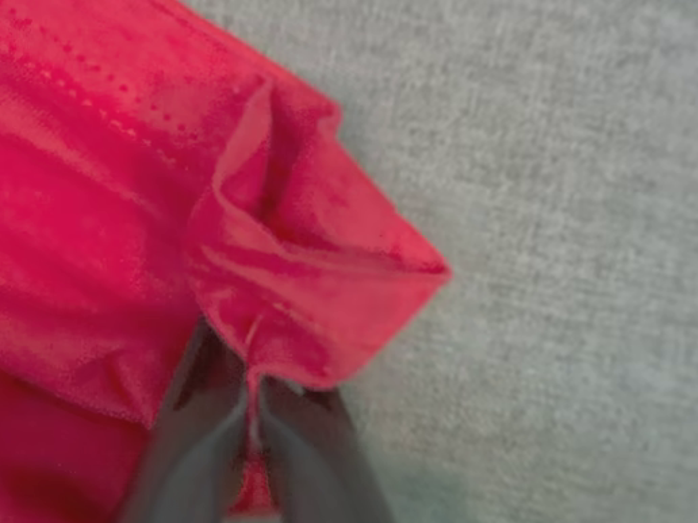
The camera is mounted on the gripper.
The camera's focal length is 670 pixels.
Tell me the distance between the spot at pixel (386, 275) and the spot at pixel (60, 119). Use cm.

5.1

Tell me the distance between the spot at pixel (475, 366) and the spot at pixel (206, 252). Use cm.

4.4

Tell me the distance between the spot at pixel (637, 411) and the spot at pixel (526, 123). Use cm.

4.6

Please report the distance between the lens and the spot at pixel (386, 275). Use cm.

9.6

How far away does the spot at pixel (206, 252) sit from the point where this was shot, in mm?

88

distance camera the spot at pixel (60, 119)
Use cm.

8.8

